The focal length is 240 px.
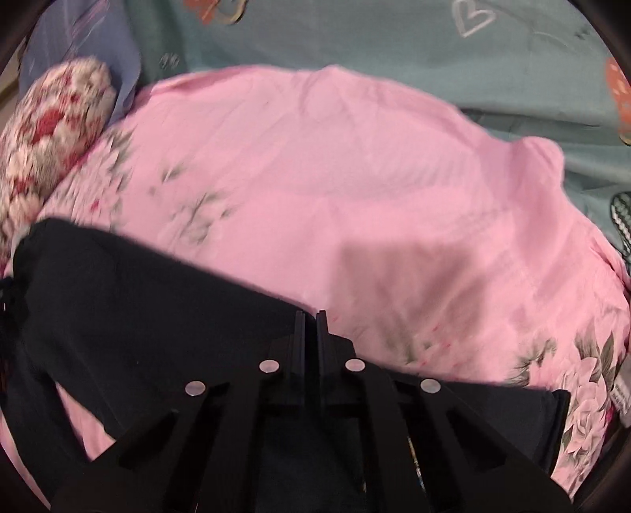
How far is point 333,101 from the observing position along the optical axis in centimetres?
21.8

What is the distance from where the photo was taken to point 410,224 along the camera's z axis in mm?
147

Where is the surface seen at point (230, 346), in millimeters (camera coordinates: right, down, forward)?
(-45, 49, 121)

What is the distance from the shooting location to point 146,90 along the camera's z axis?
25.2 cm

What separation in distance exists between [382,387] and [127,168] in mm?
293

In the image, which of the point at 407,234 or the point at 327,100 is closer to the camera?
the point at 407,234

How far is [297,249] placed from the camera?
146mm

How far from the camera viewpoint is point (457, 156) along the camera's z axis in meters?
0.176

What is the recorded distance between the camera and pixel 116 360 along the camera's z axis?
11.2 centimetres

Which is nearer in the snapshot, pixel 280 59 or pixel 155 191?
pixel 155 191

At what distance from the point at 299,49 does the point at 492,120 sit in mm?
247

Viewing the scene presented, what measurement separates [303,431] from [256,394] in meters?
0.062

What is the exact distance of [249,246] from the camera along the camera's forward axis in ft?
0.489

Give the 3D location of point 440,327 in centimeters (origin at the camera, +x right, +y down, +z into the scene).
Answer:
(7.5, 4.1, 12.4)

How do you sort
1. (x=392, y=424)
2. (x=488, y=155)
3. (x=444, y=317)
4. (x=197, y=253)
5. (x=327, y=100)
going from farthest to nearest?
(x=327, y=100) > (x=488, y=155) > (x=197, y=253) > (x=444, y=317) > (x=392, y=424)

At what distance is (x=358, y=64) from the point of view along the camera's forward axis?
214 millimetres

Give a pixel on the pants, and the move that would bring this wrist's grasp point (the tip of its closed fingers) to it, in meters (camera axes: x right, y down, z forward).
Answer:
[138,296], offset (-0.121, -0.010, 0.005)

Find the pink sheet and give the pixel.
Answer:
(316, 178)

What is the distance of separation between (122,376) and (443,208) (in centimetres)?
24.7

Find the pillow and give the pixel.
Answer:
(51, 130)
